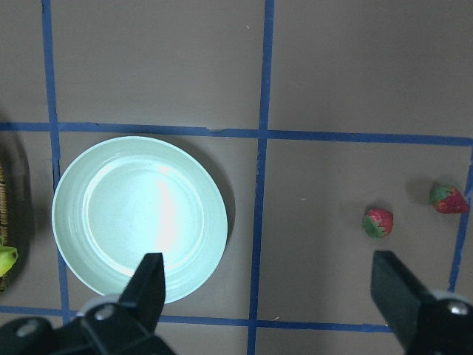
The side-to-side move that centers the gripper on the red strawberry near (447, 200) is 0.205 m to the right.
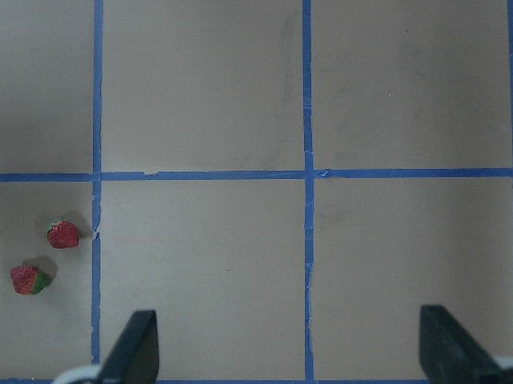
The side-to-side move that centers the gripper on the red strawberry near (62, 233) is 0.221 m to the left.
